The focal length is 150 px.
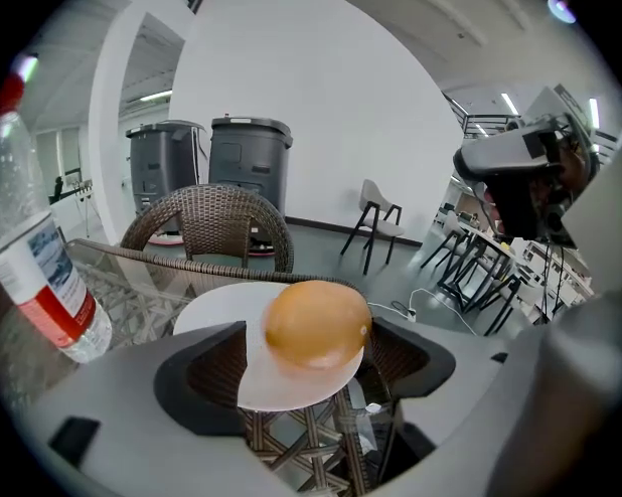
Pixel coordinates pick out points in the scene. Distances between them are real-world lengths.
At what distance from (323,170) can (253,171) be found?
97.7 cm

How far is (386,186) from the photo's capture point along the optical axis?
1.756 metres

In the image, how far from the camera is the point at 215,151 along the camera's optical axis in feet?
2.684

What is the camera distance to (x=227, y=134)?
762 millimetres

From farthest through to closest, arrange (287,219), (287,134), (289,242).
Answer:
(287,219)
(287,134)
(289,242)

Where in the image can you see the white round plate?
(214, 304)

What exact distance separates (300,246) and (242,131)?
110.2 cm

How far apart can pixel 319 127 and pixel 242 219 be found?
4.969 ft

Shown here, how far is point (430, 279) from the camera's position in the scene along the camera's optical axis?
1.500 m

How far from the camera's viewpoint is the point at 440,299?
124.1 centimetres

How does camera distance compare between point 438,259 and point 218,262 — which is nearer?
point 218,262

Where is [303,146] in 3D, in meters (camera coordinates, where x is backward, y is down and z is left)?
(-1.474, -1.115, 0.082)

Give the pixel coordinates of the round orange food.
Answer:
(317,325)

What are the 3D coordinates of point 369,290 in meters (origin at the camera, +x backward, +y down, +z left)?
(-1.200, 0.350, -0.491)

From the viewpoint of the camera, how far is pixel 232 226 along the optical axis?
517 millimetres

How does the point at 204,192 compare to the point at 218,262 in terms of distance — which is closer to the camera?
the point at 204,192

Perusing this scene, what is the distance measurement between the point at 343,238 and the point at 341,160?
93.2 cm

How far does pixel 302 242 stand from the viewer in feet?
5.261

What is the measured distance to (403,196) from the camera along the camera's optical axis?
1832 millimetres
